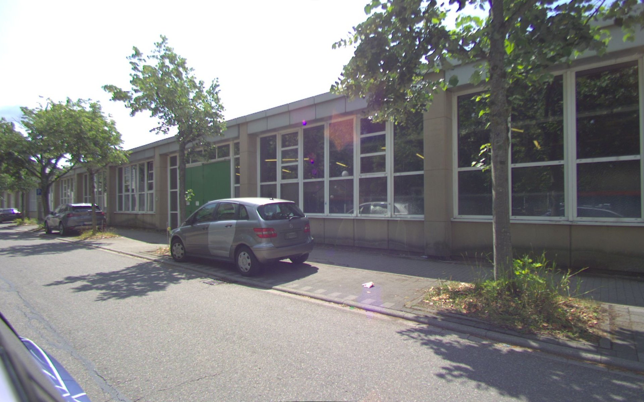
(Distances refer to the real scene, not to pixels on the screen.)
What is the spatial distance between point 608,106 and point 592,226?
18.3ft

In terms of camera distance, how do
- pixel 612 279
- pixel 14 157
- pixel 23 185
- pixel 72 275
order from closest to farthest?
pixel 612 279 → pixel 72 275 → pixel 14 157 → pixel 23 185

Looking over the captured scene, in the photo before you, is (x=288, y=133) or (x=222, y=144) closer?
(x=288, y=133)

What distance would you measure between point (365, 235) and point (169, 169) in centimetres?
1300

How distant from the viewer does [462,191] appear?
8538mm

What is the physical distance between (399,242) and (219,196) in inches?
357

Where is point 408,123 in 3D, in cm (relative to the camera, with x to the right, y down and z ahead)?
(196, -159, 717)

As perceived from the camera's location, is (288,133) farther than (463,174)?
Yes

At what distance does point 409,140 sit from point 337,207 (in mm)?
3376

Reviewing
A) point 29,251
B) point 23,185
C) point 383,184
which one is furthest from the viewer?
point 23,185

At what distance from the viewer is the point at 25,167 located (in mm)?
23002

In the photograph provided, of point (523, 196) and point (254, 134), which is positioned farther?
point (254, 134)

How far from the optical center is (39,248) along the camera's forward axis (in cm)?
1287

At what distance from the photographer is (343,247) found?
34.2ft

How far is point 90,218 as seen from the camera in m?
17.5

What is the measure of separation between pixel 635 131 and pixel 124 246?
28.0 meters

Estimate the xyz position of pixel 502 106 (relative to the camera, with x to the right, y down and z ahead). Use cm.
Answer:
(251, -123, 451)

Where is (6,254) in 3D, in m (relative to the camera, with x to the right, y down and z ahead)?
(-10.20, 1.75, 10.98)

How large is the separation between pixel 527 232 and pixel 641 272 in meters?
1.86

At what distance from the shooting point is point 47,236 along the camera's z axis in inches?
747

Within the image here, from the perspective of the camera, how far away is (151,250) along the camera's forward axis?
38.9 feet

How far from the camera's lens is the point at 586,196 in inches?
266

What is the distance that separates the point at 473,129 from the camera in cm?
1021
